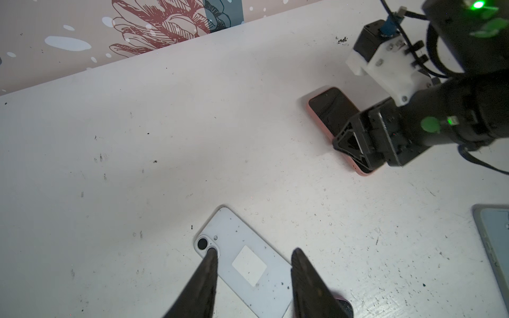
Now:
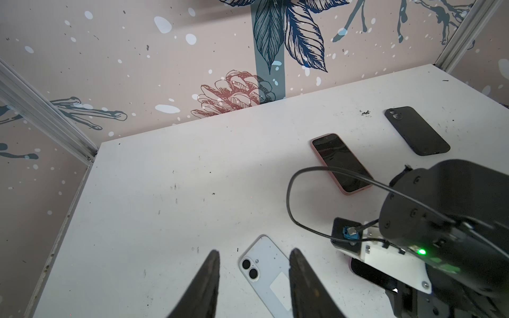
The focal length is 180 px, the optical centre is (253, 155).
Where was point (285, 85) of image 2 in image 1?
[242, 3]
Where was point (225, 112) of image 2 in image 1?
[163, 47]
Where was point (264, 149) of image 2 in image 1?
[219, 97]
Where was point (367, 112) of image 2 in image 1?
[344, 39]
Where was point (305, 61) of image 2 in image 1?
out of view
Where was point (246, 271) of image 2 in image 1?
[203, 251]
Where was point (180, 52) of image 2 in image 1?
out of view
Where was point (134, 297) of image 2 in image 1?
[62, 305]
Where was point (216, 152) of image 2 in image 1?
[154, 105]
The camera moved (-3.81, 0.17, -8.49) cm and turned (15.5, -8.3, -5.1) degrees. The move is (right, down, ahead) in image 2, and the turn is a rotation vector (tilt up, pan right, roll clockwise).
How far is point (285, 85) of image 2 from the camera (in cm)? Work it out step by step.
Match in image 1: (242, 3)
Lens distortion: small, but non-square pixels can throw off triangulation
Depth ≈ 56.6 cm
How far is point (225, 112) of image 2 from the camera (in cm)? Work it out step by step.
Match in image 1: (163, 47)
Lens distortion: small, but non-square pixels can throw off triangulation
Depth ≈ 58.0 cm
